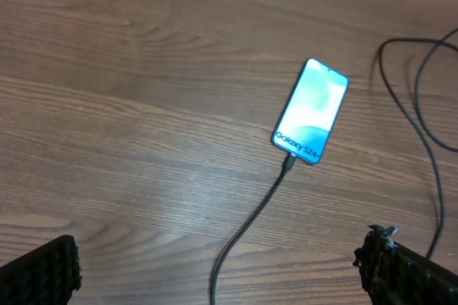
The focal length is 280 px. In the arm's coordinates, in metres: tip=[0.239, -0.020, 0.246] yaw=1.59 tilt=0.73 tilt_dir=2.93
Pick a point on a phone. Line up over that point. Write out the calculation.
Phone: at (302, 131)
Where the gripper would land: (168, 231)
Gap right in the picture ~ 0.182 m
Gap up in the picture ~ 0.139 m
Picture right, in the arm's axes = (cos(yaw), sin(yaw)) = (cos(1.59), sin(1.59)) = (-0.019, 1.000)
Picture up, in the arm's axes = (-sin(yaw), cos(yaw)) = (-1.000, -0.019)
Move = gap right * picture right + gap up * picture up = 0.182 * (-0.019, 1.000) + 0.139 * (-1.000, -0.019) = (-0.142, 0.179) m
Goal = tip + move = (0.239, -0.020) + (-0.142, 0.179) = (0.097, 0.159) m
Distance to move = sqrt((-0.142)**2 + 0.179**2) = 0.228 m
Lined up before moving (within 0.02 m)? 0.228 >= 0.02, so no
